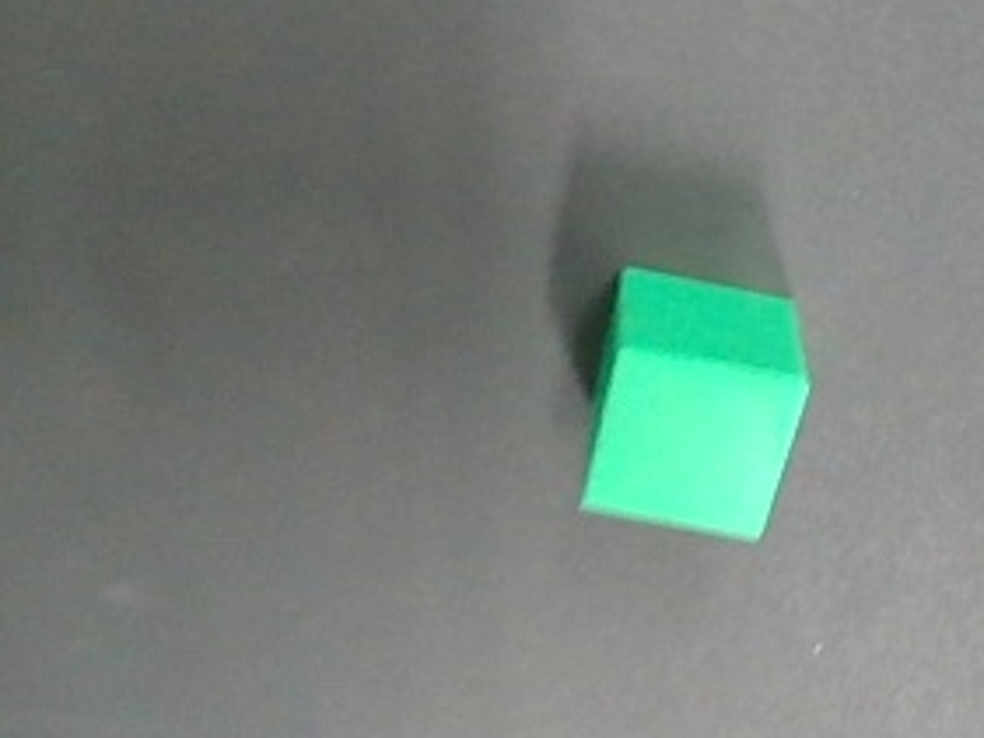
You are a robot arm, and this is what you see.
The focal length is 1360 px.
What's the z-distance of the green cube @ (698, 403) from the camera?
24.6 centimetres
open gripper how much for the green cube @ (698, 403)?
3.6 centimetres
